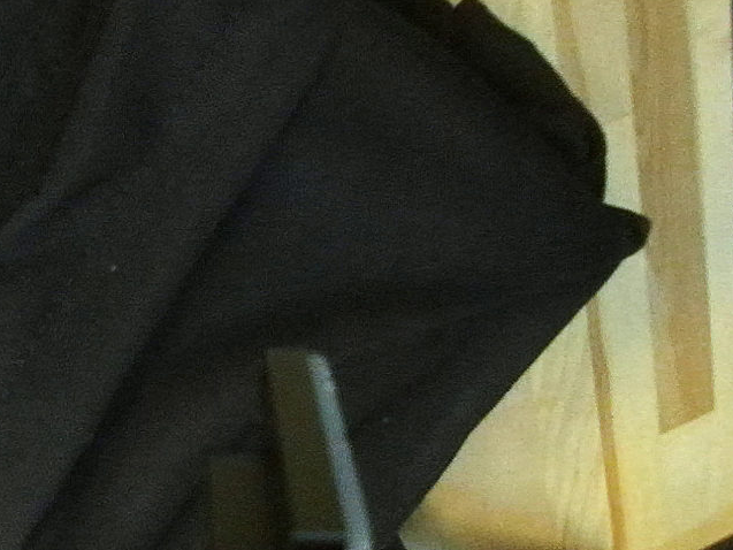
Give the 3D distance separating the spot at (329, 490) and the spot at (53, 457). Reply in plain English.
The Euclidean distance from the spot at (329, 490) to the spot at (53, 457) measures 17.6 centimeters.
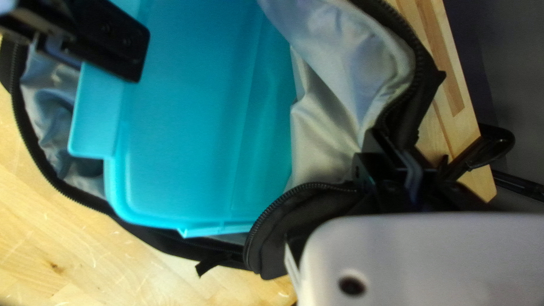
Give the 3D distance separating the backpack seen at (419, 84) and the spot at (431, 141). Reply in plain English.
The Euclidean distance from the backpack seen at (419, 84) to the spot at (431, 141) measures 41.8 centimeters.
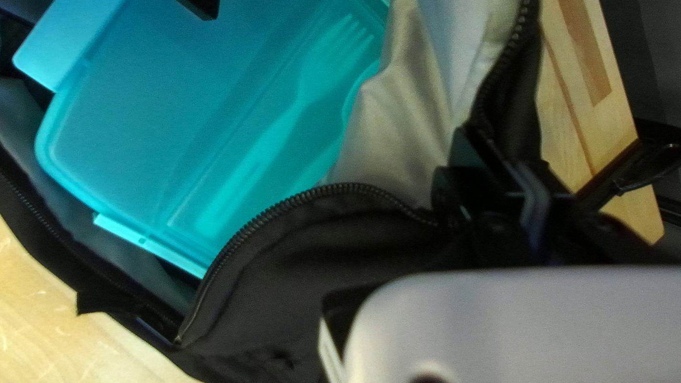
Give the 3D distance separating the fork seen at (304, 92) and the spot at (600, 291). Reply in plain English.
The Euclidean distance from the fork seen at (304, 92) to the spot at (600, 291) measures 19.0 centimeters.
